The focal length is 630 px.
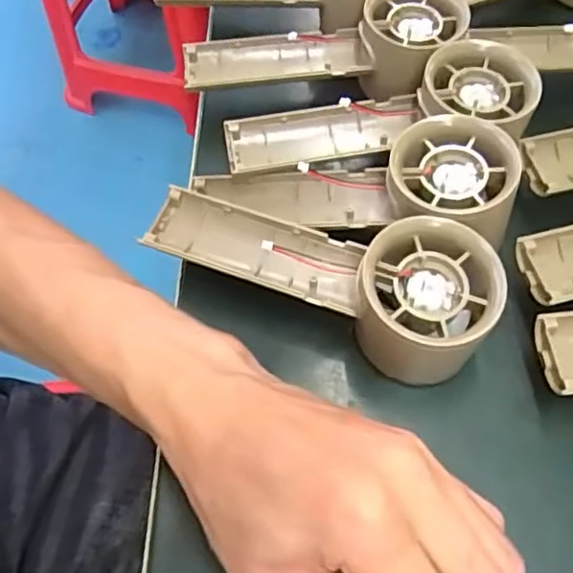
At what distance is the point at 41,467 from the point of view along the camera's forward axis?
0.418 metres

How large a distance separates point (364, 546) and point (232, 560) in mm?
52

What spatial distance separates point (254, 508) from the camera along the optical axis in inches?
8.15

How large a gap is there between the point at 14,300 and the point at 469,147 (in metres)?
0.218

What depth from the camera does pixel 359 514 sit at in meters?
0.187

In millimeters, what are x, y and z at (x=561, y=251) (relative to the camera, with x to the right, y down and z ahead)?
(129, -17, 296)

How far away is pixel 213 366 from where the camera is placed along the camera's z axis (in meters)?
0.254

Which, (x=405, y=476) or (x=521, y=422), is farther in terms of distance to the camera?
(x=521, y=422)

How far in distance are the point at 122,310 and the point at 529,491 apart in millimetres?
183

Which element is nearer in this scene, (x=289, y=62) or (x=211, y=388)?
(x=211, y=388)

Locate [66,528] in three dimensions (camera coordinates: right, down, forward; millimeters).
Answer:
(-133, 143, 415)

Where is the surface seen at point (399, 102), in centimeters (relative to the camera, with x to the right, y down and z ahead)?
(6.0, -9.9, 32.6)

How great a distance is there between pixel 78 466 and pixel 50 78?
63.31 inches

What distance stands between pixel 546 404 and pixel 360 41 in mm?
207

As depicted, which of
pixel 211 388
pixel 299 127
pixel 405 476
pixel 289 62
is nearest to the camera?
pixel 405 476

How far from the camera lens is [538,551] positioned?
0.264 m

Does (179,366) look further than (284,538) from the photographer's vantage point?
Yes

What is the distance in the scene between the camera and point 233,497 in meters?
0.213

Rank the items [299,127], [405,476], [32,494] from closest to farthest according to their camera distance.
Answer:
[405,476]
[299,127]
[32,494]

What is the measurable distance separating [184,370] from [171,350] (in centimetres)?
1.3

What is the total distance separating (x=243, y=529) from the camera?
0.690 ft

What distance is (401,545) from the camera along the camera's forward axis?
18.8 cm

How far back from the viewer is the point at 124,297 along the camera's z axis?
28.4 centimetres
